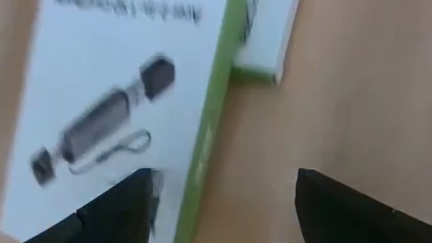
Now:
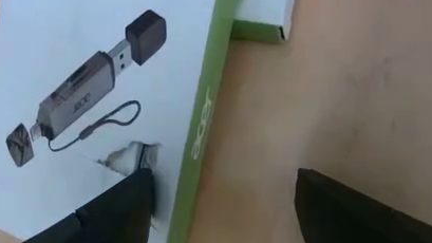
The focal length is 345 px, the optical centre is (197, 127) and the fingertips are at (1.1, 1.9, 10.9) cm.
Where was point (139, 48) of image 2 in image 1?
[151, 85]
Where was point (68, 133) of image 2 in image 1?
[86, 158]
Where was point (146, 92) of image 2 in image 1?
[155, 125]
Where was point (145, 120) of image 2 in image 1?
[154, 150]
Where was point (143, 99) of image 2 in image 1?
[152, 131]
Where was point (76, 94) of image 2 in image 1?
[95, 123]
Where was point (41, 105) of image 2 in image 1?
[62, 132]
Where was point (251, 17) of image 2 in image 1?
[248, 64]
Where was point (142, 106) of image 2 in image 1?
[152, 136]
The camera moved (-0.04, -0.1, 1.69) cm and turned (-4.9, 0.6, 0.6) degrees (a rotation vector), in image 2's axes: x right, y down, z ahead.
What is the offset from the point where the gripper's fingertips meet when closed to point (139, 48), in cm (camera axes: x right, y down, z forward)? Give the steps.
Same point in image 1: (151, 85)
Lens distortion: small
Without the rotation = (151, 85) rotated by (4.9, -0.6, -0.6) degrees = (146, 55)
Shift in x = 146 − 139 = 7 px, too small to triangulate
Estimated depth ≈ 9.9 cm
Right of the camera = (x − centre x) × depth ÷ focal length = (139 − 197) × 9.9 ÷ 345 = -1.7 cm
Down from the camera = (y − centre y) × depth ÷ focal length = (48 − 127) × 9.9 ÷ 345 = -2.3 cm
From the fingertips = (right, down, depth) − fingertips = (-1.7, -2.3, 9.9) − (1.1, 1.9, 10.9) = (-2.8, -4.2, -1.0) cm
Between the fingers? no
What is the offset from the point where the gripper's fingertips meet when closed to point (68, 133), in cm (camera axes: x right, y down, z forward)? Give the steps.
Same point in image 1: (86, 158)
Lens distortion: small
Without the rotation = (86, 158) rotated by (4.9, -0.6, -0.6) degrees = (83, 130)
Shift in x = 83 − 68 = 15 px
Pixels from centre = 83 − 197 = -114 px
Depth = (focal length × move right − pixels from centre × move ahead) ÷ shift = (345 × (-0.04) − (-114) × 1.69) ÷ 15 = (-13.8 − (-192.66)) ÷ 15 = 178.86 ÷ 15 = 11.9 cm
Right of the camera = (x − centre x) × depth ÷ focal length = (68 − 197) × 11.9 ÷ 345 = -4.4 cm
Down from the camera = (y − centre y) × depth ÷ focal length = (133 − 127) × 11.9 ÷ 345 = 0.2 cm
From the fingertips = (right, down, depth) − fingertips = (-4.4, 0.2, 11.9) − (1.1, 1.9, 10.9) = (-5.5, -1.7, 1.0) cm
Between the fingers? no
